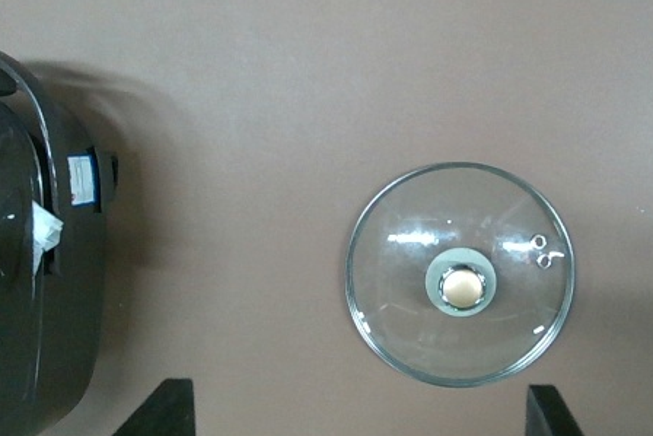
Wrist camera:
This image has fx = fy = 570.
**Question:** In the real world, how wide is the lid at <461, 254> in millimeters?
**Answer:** 238 millimetres

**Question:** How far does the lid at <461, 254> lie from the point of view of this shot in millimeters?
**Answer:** 564 millimetres

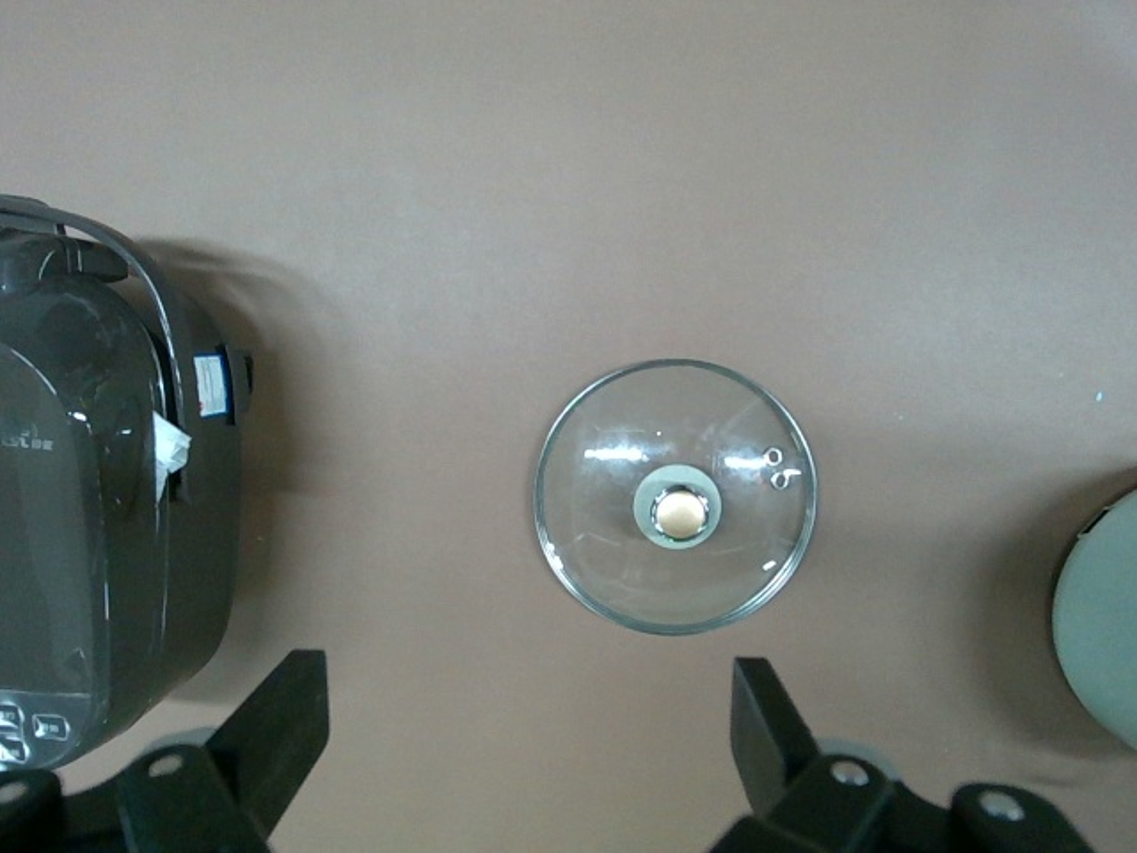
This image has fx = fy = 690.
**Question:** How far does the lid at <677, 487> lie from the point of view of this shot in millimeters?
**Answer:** 552 millimetres

